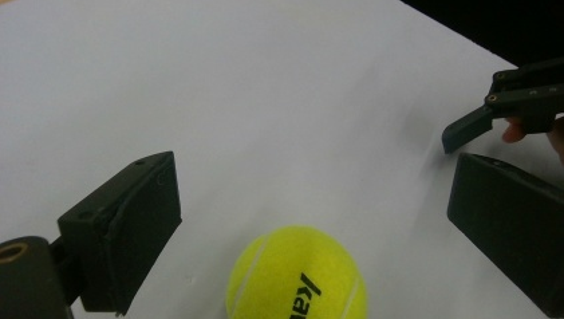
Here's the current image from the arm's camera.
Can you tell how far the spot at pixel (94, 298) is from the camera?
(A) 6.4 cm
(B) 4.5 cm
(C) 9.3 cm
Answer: (A) 6.4 cm
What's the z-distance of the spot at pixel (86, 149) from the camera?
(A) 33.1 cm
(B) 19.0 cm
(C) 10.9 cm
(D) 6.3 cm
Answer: (B) 19.0 cm
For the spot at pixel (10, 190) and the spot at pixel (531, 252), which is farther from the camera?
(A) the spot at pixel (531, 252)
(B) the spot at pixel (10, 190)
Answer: (B) the spot at pixel (10, 190)
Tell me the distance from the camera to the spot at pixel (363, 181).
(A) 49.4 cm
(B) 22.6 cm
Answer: (B) 22.6 cm
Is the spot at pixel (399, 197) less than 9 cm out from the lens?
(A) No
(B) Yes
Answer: (A) No
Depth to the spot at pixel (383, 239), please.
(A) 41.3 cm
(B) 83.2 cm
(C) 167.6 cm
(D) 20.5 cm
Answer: (D) 20.5 cm
